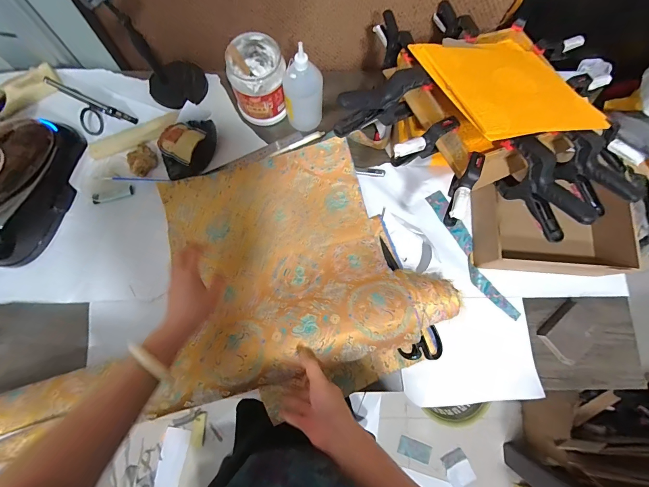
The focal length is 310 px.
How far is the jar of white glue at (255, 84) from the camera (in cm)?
63.9
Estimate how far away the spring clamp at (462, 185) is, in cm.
45.3
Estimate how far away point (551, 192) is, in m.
0.448
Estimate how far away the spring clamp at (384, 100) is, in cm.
50.7
